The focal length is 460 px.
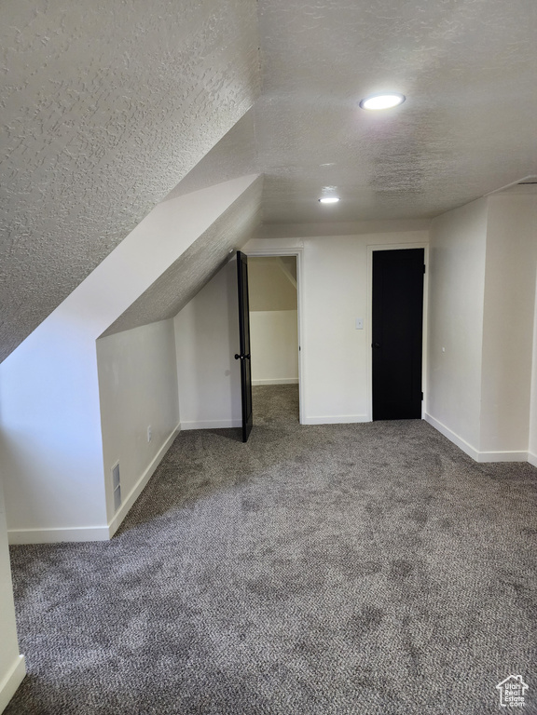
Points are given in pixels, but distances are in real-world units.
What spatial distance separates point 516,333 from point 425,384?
1466 millimetres

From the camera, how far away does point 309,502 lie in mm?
3227

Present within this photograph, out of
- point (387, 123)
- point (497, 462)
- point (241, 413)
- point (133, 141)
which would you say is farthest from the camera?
point (241, 413)

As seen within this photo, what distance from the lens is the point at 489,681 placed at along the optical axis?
5.54 ft

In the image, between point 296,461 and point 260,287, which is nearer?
point 296,461

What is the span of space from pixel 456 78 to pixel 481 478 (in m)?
2.91

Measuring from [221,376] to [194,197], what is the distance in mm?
2760

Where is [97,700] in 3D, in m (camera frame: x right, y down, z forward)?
(-0.62, 1.24, 1.66)

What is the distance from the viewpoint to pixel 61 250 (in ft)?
4.61

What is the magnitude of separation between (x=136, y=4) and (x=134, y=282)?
191cm

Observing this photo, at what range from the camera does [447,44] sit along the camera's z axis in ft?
4.25

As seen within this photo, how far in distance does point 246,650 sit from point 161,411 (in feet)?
8.72

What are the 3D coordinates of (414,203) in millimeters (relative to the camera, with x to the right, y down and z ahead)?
(1205, -1275, 3783)

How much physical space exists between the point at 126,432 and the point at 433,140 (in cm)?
258

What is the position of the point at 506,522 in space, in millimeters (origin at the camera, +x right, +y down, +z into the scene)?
(1485, 1032, 2855)

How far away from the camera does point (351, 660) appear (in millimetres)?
1801

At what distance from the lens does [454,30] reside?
4.01 feet

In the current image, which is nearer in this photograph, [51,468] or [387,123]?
[387,123]

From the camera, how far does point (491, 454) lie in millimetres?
3840

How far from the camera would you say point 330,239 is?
16.1 ft

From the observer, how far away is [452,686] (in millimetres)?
1670

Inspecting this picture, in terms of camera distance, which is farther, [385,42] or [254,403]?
[254,403]

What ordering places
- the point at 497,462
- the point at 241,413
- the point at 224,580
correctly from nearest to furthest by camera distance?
the point at 224,580 → the point at 497,462 → the point at 241,413
